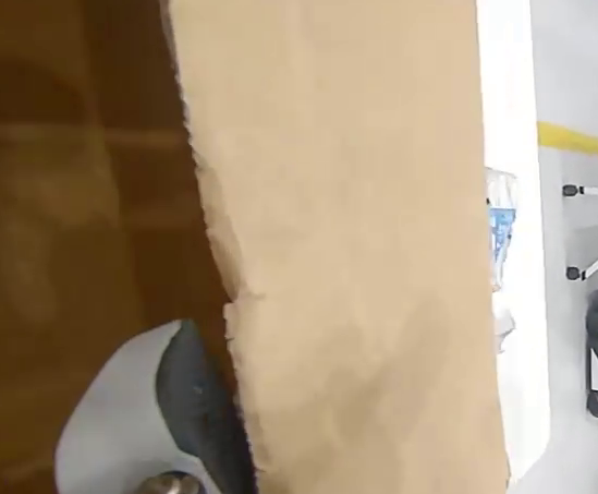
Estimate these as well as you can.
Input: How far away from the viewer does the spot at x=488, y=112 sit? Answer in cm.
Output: 52.7
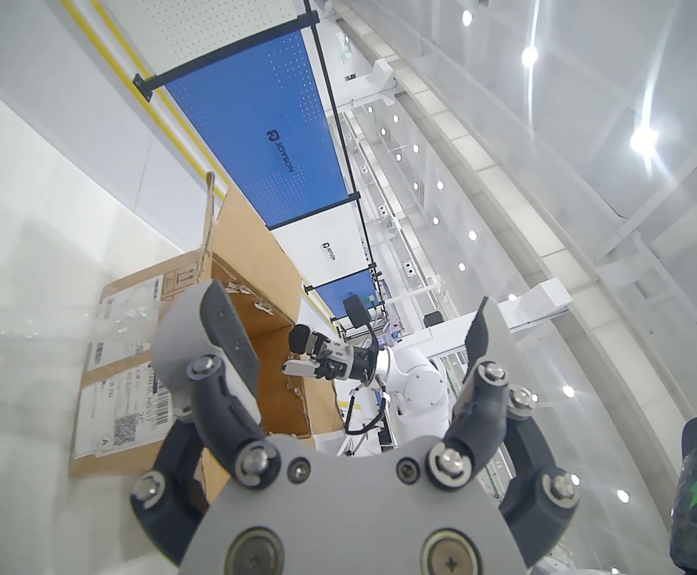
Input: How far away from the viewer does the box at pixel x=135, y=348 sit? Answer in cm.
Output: 29.4
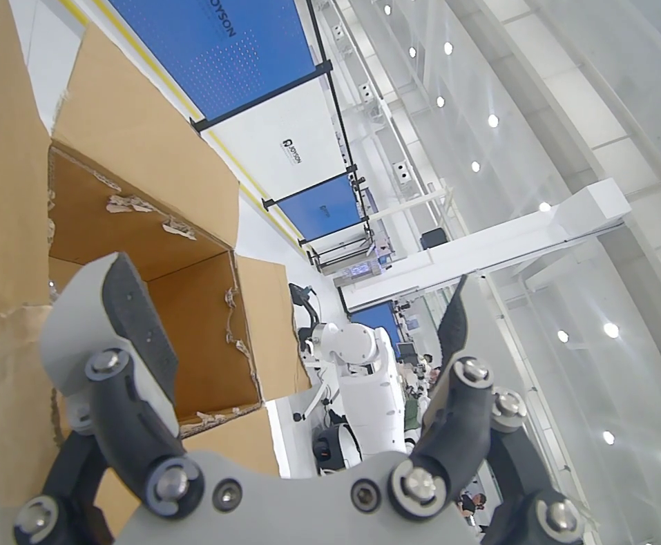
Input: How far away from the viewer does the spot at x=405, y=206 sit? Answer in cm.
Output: 649.4
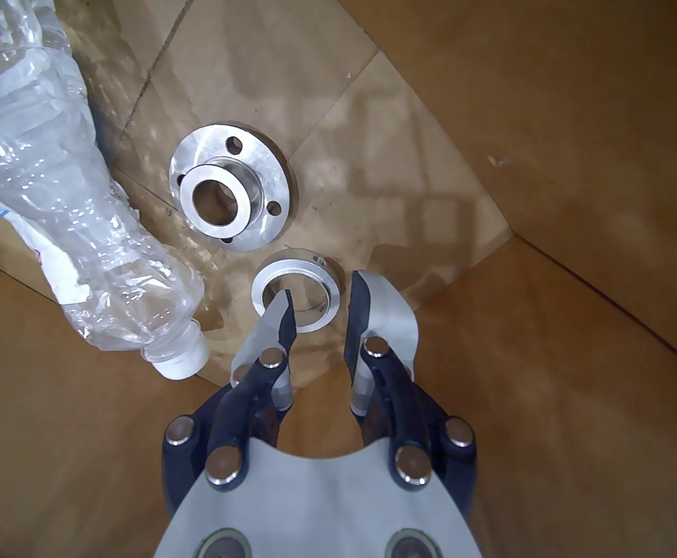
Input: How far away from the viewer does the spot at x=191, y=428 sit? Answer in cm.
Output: 6.6
